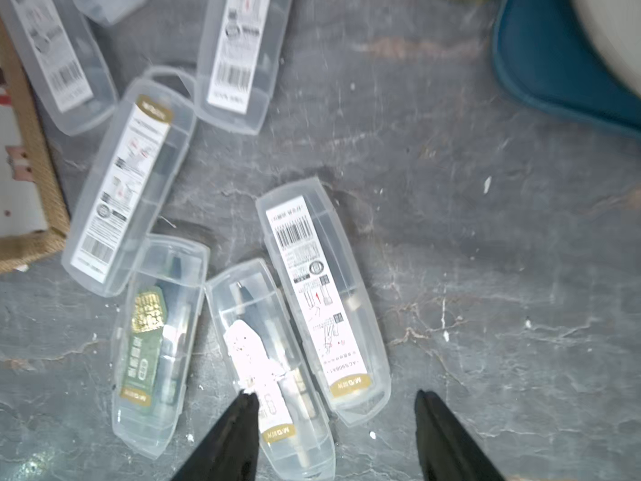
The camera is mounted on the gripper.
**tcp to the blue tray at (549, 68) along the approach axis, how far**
Looks like 12.9 centimeters.

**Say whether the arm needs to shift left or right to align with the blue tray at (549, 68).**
The answer is right.

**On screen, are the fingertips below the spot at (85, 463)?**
No.

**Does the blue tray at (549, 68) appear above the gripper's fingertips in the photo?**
Yes.

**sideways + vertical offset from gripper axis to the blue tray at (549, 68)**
Shift 11.7 centimeters right and 8.9 centimeters up.

